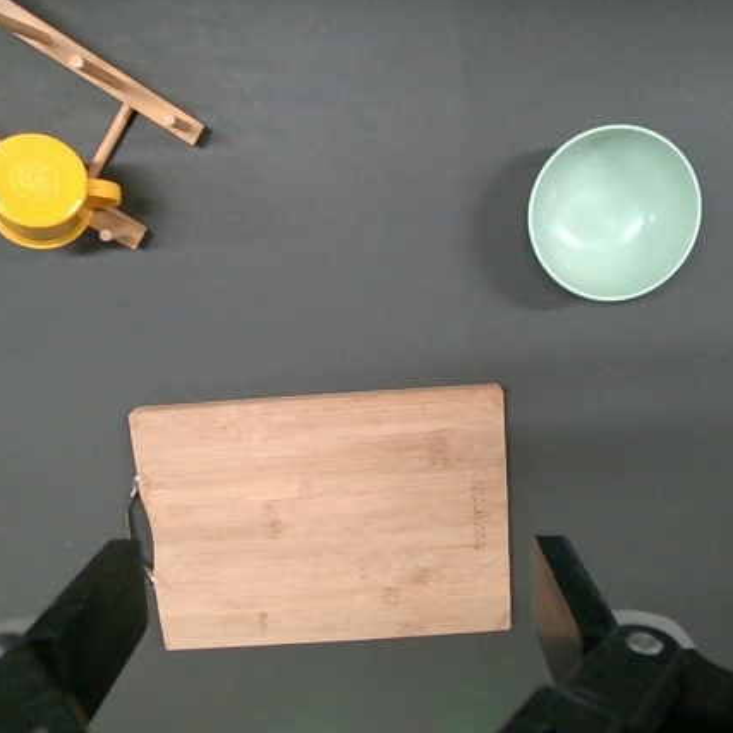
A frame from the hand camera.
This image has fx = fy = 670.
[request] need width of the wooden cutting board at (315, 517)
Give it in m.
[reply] 0.323 m wide.
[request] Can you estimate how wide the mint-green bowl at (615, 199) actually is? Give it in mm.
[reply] The mint-green bowl at (615, 199): about 131 mm.
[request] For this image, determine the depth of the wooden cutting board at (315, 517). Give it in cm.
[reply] About 60.4 cm from the camera.
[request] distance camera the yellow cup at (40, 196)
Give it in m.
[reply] 0.459 m.
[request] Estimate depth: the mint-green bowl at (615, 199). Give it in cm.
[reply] Its depth is about 55.2 cm.
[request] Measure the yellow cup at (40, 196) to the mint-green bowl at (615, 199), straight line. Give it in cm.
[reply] About 44.1 cm.
